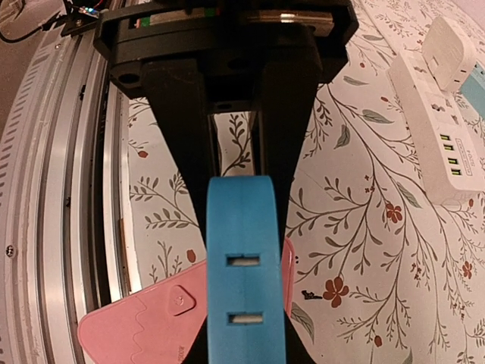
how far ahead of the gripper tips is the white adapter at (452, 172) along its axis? About 7.7 cm
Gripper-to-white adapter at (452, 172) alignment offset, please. 15.7 cm to the right, then 2.9 cm up
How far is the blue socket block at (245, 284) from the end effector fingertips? About 5.1 cm
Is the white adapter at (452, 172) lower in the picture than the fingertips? No
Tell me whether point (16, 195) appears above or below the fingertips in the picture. Above
